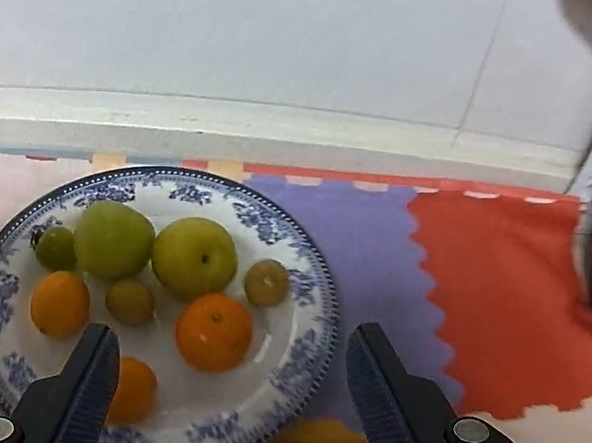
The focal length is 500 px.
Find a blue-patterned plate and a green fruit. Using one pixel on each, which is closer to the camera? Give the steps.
Blue-patterned plate: pixel (209, 419), depth ≈ 23.6 cm
Green fruit: pixel (195, 261), depth ≈ 27.1 cm
Comparison: 23.6 < 27.1
Closer: blue-patterned plate
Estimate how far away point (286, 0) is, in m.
0.303
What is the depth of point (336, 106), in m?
0.357
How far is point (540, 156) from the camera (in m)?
0.372
